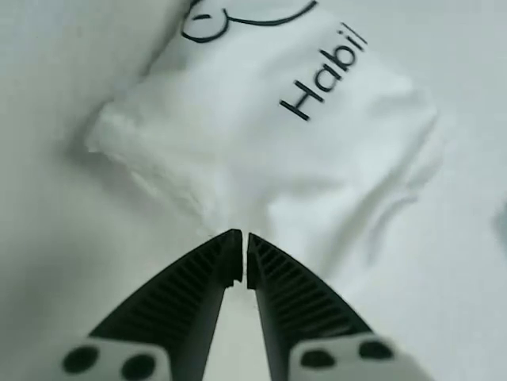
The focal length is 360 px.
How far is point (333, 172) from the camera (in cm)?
21.9
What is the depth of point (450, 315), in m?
0.224
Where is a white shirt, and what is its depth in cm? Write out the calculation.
Pixel: (301, 159)
Opposite edges: (164, 47), (392, 216)
Span in the image = sqrt((392 - 164)^2 + (216 - 47)^2) = 284 px
Actual span ≈ 17.3 cm
Distance from the camera = focal length * actual span / span in the image = 360 * 17.3 / 284 = 21.9 cm
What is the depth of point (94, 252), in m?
0.209
